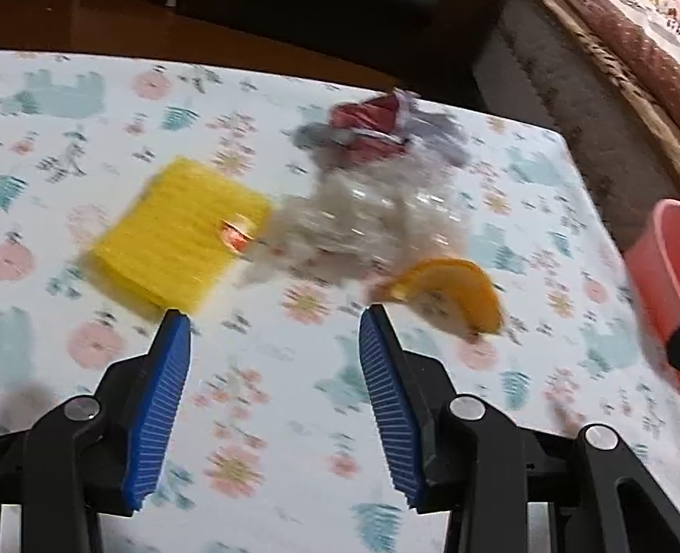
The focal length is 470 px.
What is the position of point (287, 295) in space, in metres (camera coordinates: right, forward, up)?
(-0.024, 0.220, -0.009)

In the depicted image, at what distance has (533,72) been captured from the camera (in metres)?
1.026

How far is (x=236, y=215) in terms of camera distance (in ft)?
0.708

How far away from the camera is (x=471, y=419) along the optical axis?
8.1 cm

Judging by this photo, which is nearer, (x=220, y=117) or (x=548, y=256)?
(x=220, y=117)

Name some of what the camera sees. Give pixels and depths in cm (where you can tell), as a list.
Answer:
- orange peel (456, 295): 24.4 cm
- yellow foam net (178, 234)

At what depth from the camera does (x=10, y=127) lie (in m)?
0.206

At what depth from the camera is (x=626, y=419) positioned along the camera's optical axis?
246 mm

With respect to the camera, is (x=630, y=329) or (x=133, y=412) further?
(x=630, y=329)

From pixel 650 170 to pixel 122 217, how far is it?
0.785m

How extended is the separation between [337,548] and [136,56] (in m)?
1.233

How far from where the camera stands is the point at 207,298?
20.4cm

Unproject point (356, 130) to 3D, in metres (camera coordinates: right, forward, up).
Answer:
(0.011, 0.264, 0.084)

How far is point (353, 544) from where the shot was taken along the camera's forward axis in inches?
6.44

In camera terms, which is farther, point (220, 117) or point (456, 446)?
point (220, 117)

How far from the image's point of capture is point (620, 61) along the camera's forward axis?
0.774m

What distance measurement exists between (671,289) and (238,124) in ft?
1.071

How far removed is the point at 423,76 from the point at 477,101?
18.7 cm
